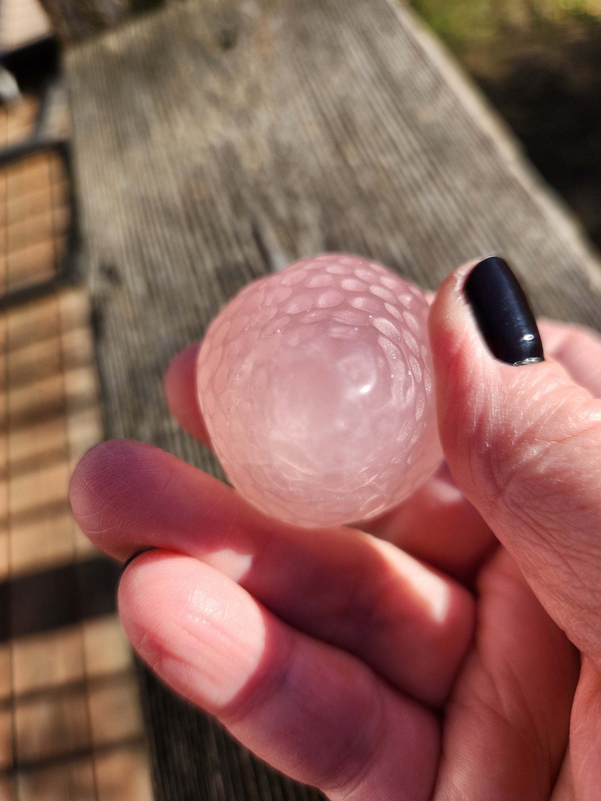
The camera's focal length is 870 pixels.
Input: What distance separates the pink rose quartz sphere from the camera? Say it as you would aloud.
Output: Eleven centimetres.
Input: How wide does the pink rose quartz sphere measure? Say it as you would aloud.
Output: Three centimetres.
